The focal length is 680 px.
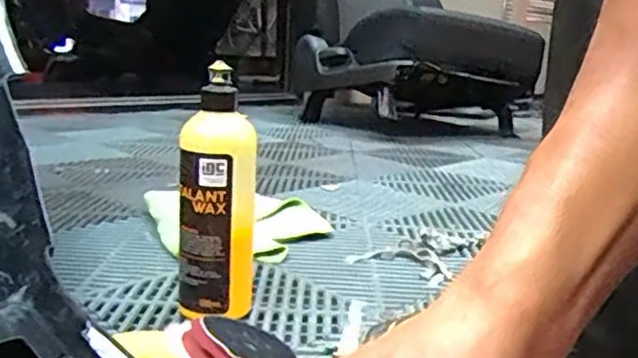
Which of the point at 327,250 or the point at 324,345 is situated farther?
the point at 327,250

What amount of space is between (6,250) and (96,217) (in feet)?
0.954

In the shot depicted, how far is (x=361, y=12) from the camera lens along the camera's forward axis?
1922 mm

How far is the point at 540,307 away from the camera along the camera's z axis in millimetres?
249

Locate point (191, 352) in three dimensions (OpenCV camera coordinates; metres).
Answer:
(-0.084, 0.115, 0.449)

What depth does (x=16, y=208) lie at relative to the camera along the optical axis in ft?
1.952

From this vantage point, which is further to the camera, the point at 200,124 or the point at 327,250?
the point at 327,250

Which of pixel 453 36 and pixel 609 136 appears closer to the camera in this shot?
pixel 609 136

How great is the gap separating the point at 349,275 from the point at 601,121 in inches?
17.99

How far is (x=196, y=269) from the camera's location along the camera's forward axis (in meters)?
0.563

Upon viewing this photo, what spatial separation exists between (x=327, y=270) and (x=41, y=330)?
312mm

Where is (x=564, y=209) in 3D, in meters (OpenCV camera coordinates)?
(0.094, 0.012, 0.261)

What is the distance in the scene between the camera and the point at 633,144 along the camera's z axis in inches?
10.27

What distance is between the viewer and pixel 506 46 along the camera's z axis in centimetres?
171.8

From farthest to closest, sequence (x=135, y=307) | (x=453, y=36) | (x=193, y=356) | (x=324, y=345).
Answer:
1. (x=453, y=36)
2. (x=135, y=307)
3. (x=324, y=345)
4. (x=193, y=356)

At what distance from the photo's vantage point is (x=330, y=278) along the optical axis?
69.0 centimetres

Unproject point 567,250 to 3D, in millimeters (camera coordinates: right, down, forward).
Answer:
(94, 27, 255)

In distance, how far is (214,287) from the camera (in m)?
0.561

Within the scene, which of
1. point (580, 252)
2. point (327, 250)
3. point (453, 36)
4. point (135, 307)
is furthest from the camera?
point (453, 36)

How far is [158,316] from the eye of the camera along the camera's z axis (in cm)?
59.2

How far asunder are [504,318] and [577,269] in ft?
0.114

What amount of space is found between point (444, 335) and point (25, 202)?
456mm

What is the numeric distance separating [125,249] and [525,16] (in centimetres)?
188.5
